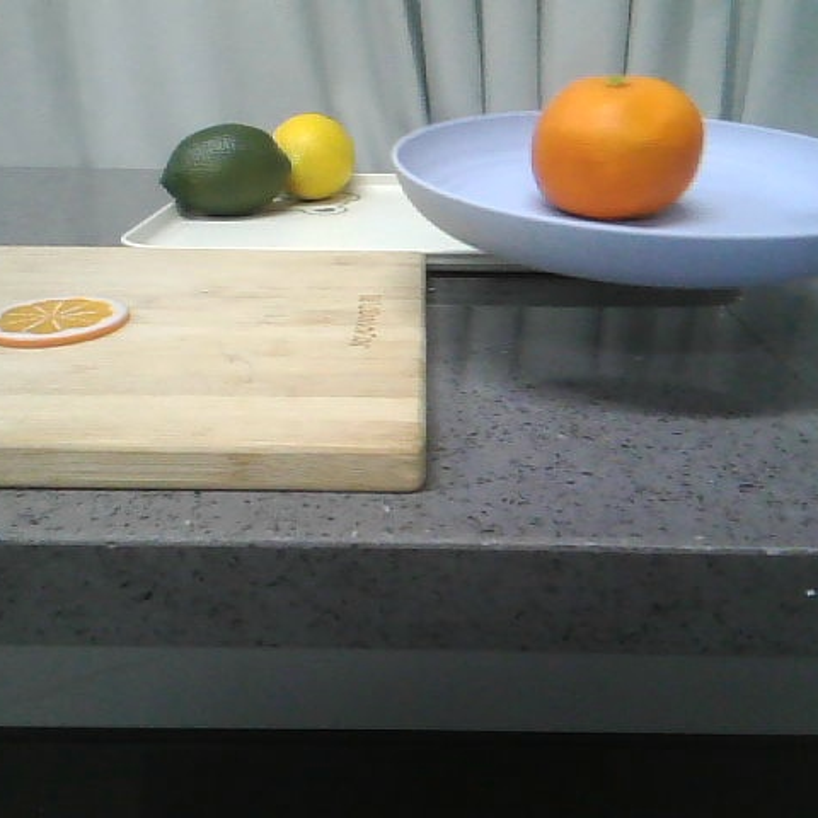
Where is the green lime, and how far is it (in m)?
(229, 169), 0.585 m
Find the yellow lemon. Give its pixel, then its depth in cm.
(321, 152), 64.0 cm
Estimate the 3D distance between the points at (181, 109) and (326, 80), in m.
0.147
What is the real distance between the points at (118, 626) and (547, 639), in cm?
13.1
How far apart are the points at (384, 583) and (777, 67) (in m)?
0.737
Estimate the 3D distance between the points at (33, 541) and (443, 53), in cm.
66.4
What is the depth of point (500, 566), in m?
0.244
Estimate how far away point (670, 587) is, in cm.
24.7
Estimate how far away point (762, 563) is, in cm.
24.2
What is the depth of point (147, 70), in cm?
81.6
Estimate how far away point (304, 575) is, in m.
0.247
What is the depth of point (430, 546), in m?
0.244
